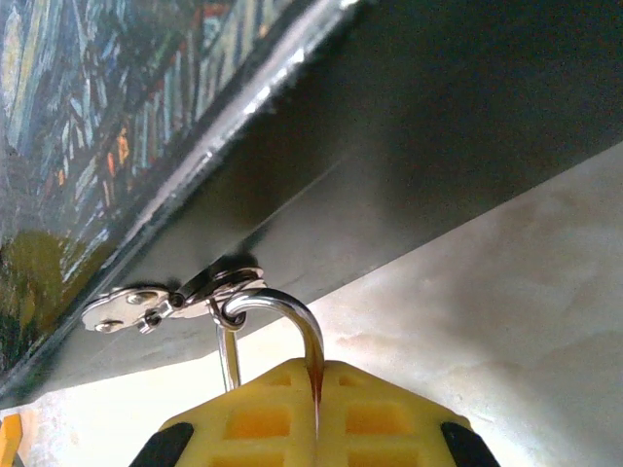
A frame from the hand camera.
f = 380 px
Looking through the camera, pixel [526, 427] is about 9.4 cm away.
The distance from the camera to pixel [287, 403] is 7.1 cm.
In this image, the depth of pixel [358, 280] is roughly 12.9 cm.
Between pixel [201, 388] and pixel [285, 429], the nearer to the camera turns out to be pixel [285, 429].
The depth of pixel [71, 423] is 33.1 cm.
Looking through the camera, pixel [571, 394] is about 8.7 cm away.
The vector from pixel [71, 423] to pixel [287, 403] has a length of 35.7 cm.
